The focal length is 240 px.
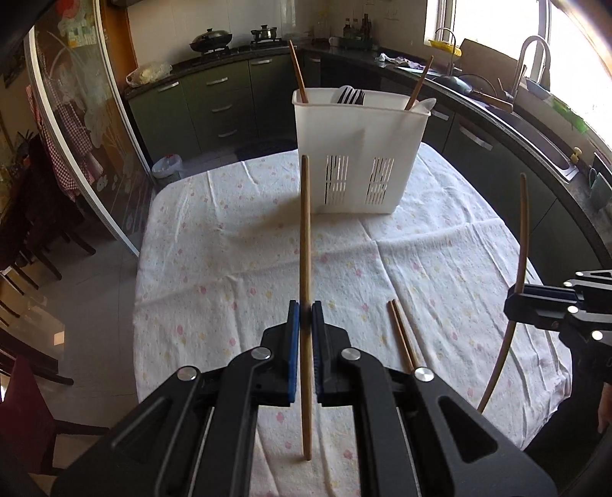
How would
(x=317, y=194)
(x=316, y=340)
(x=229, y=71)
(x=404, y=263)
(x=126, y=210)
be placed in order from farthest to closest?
(x=229, y=71) → (x=126, y=210) → (x=317, y=194) → (x=404, y=263) → (x=316, y=340)

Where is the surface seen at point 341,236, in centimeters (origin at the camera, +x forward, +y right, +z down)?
(30.0, 4.8, -1.9)

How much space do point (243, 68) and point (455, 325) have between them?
5.773 ft

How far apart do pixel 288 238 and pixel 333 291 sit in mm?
92

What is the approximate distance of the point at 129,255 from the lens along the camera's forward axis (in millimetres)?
1192

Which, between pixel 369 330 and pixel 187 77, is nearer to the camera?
pixel 369 330

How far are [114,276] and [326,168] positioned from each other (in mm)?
1481

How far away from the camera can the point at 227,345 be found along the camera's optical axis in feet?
0.72

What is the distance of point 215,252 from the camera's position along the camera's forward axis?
0.29 meters

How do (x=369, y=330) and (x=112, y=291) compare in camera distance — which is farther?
(x=112, y=291)

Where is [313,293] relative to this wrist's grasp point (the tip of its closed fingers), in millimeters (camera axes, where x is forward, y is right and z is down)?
(126, 10, 12)

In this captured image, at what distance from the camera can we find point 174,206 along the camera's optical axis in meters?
0.35

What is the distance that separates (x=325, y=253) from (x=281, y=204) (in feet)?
0.36

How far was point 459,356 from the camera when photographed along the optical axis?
200 millimetres

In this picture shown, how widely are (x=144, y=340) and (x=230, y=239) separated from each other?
174mm

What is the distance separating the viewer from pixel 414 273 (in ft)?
0.86

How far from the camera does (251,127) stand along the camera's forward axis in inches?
64.77

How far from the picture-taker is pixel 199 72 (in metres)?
1.11

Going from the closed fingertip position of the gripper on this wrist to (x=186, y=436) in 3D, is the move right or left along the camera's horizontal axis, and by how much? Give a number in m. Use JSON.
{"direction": "left", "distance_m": 0.032}

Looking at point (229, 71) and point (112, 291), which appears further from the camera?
point (229, 71)

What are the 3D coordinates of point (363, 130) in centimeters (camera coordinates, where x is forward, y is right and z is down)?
(21.3, 6.1, -12.3)

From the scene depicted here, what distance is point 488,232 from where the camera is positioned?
0.29 metres

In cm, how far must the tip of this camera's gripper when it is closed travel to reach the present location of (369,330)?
12.8

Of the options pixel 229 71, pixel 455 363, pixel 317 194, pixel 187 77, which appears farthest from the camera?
pixel 229 71

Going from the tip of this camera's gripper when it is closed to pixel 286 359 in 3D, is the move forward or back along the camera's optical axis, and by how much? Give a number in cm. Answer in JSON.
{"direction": "back", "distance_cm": 5.1}

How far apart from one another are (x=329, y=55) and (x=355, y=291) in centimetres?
137.9

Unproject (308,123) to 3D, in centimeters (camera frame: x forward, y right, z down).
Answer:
(21.0, 0.5, -12.7)
